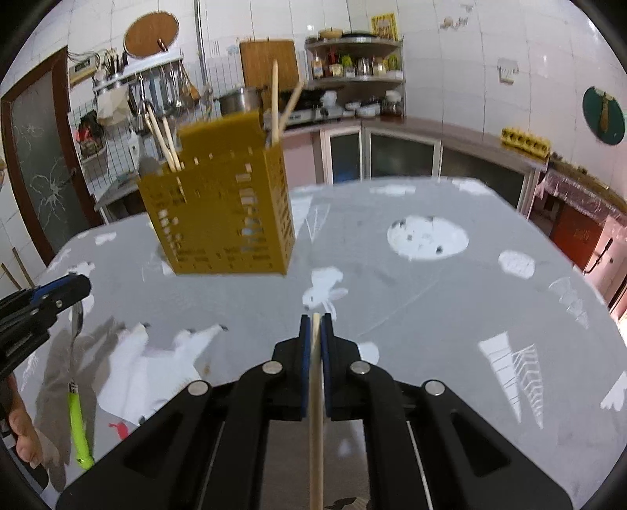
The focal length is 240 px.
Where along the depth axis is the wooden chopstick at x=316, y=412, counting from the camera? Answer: About 9.7 centimeters.
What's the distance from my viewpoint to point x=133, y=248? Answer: About 33.3 centimeters.
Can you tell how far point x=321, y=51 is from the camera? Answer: About 137.0 centimeters.
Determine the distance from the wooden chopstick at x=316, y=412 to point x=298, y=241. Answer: About 22.3 centimeters.
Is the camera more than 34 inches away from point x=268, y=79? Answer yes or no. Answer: Yes.
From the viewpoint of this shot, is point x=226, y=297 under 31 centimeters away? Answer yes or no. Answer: Yes.
